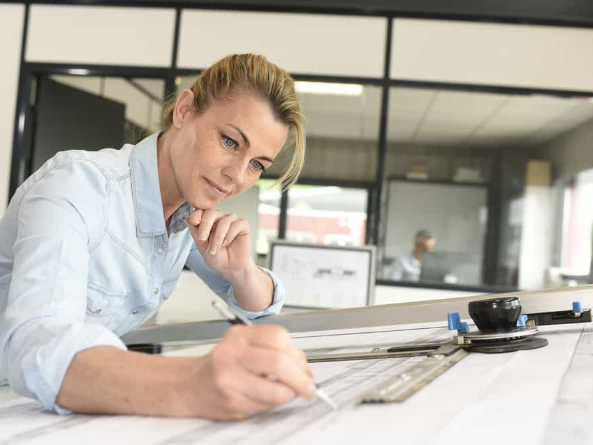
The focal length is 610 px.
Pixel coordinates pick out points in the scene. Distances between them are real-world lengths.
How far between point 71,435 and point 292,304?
10.6ft

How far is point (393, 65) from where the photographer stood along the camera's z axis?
160 inches

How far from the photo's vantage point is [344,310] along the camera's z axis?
992 millimetres

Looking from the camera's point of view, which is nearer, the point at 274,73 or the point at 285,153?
the point at 274,73

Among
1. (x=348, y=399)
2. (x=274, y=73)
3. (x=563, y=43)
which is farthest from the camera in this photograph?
(x=563, y=43)

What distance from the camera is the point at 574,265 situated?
4.19 meters

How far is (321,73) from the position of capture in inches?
161

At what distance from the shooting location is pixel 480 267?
167 inches

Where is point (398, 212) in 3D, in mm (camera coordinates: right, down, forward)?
(712, -70, 4267)

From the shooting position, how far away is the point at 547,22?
4013 mm

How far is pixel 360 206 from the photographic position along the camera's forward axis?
4.25 metres

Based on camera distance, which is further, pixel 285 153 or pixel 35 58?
pixel 35 58

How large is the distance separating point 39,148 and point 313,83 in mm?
1999

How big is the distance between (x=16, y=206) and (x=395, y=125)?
3533 mm

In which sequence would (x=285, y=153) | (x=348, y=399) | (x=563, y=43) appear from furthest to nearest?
1. (x=563, y=43)
2. (x=285, y=153)
3. (x=348, y=399)

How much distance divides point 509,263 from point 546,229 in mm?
350

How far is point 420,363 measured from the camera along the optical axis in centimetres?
64

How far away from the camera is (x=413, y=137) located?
434 centimetres

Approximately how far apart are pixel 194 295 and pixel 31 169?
4.97 ft

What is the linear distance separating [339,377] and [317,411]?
16cm

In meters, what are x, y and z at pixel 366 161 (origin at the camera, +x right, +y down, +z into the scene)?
(0.49, -0.42, 4.27)

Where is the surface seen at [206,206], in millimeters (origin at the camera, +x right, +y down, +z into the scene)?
(-162, -29, 1102)

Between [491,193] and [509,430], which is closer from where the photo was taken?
[509,430]
